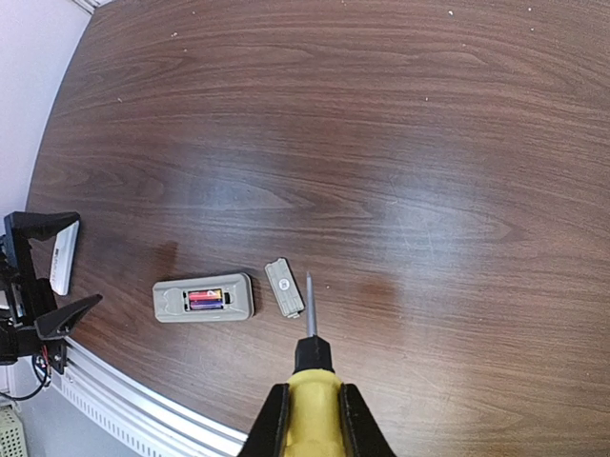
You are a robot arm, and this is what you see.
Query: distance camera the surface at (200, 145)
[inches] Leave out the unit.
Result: 15.0
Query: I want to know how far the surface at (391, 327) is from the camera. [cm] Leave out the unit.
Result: 29.4
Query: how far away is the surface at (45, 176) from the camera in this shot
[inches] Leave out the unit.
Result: 19.6
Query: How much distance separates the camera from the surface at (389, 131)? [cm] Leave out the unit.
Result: 31.8
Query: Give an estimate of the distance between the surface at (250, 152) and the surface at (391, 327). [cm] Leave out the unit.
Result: 24.3
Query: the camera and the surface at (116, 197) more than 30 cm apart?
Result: yep
